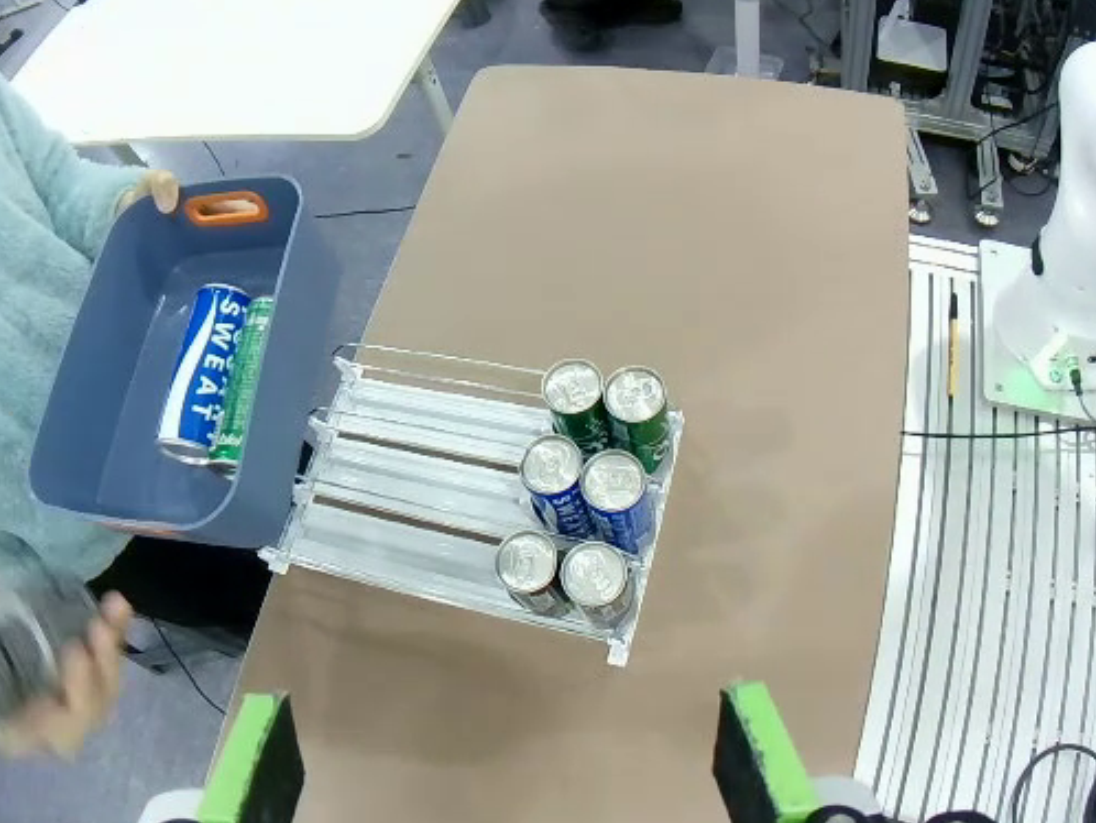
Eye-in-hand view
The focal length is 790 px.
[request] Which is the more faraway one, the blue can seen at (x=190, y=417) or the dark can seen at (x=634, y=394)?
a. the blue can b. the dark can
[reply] b
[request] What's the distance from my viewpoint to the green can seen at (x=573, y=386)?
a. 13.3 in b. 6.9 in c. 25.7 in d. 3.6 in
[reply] c
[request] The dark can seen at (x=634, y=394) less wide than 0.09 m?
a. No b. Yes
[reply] b
